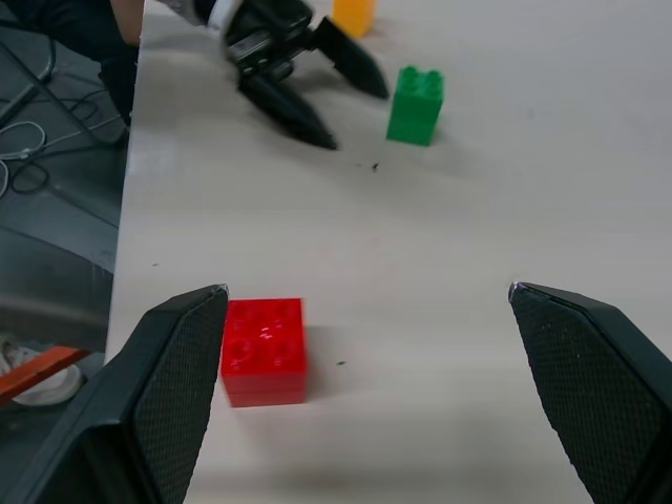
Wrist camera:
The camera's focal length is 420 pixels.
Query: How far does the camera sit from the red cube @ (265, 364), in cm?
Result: Roughly 14.6 centimeters.
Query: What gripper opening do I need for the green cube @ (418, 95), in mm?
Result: 29 millimeters, roughly.
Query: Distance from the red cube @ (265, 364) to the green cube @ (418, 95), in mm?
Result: Just about 192 millimeters.
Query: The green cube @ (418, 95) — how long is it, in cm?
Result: 4.4 centimeters.
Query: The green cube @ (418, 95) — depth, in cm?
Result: The depth is 25.6 centimeters.
